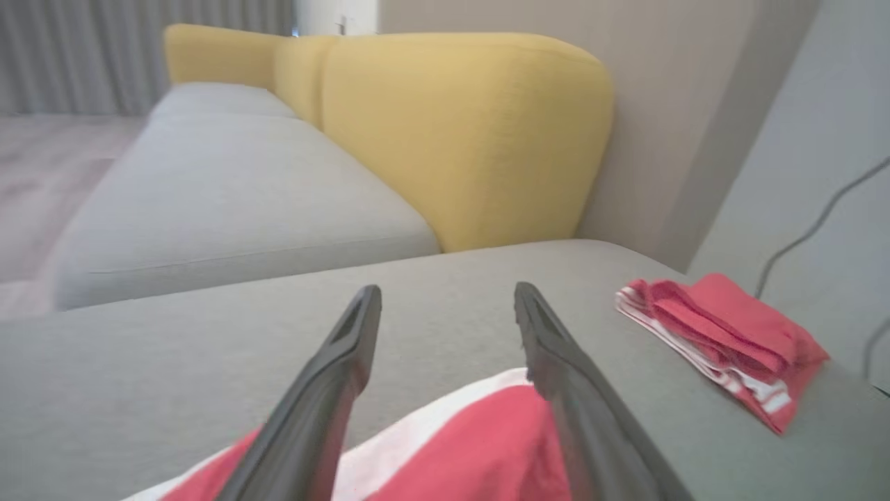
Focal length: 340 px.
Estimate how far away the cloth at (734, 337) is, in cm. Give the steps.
Real span ≈ 17.0 cm
Opposite edges: (662, 281), (802, 390)
Apparent span = √((802 − 662)² + (390 − 281)²) = 177 px
Depth = focal length × real span ÷ apparent span = 340 × 17.0 ÷ 177 = 32.7 cm
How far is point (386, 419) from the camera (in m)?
0.225
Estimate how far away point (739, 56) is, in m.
0.510
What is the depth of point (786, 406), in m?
0.277
